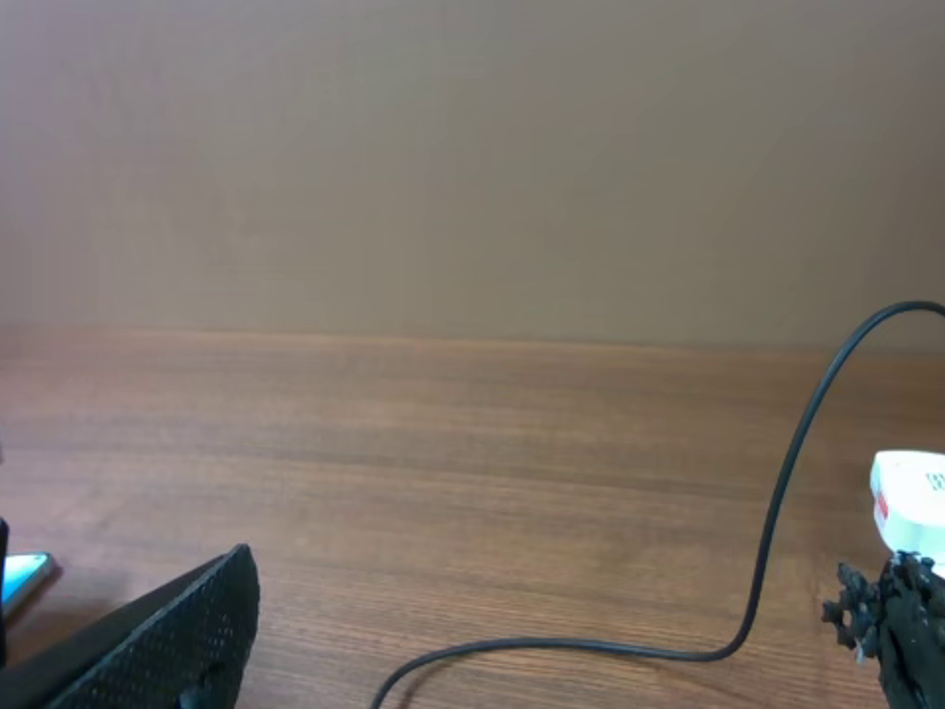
Query: What is the Euclidean distance from the gripper fingertips to the phone at (28, 568)? (Unit: centimetres)
Result: 41.6 cm
